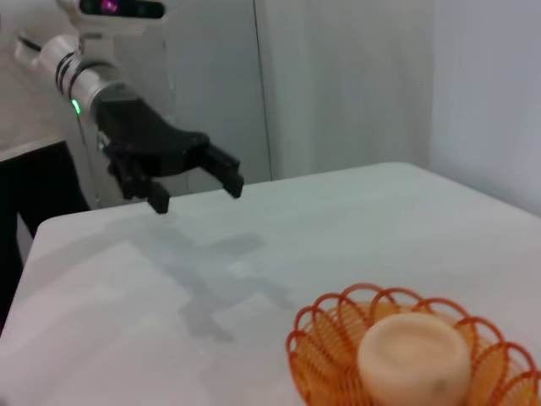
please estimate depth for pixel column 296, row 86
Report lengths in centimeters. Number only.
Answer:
184.2
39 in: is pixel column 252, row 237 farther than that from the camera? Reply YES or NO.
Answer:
NO.
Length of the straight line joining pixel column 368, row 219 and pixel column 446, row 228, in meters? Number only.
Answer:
0.099
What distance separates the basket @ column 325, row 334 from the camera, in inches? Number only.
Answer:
14.4
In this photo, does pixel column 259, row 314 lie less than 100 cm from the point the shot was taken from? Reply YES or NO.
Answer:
YES.
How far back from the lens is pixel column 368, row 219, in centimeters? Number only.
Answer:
69.0
